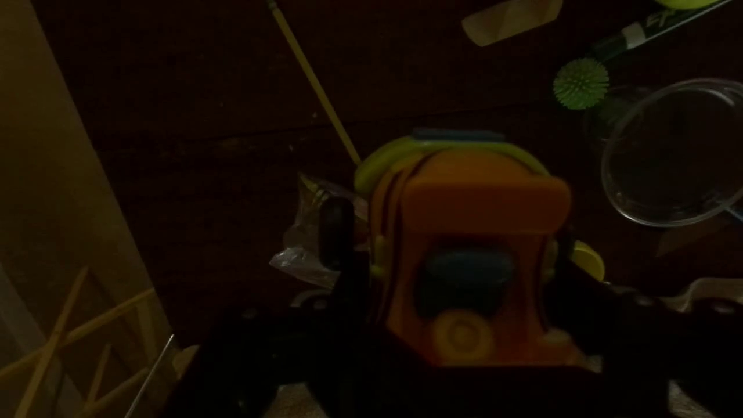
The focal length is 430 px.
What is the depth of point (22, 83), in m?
1.191
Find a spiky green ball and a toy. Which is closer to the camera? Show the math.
Spiky green ball: pixel (581, 84), depth ~ 32.7 cm
Toy: pixel (469, 204), depth ~ 11.8 cm
Comparison: 11.8 < 32.7
Answer: toy
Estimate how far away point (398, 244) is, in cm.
12.6
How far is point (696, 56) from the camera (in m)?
0.333
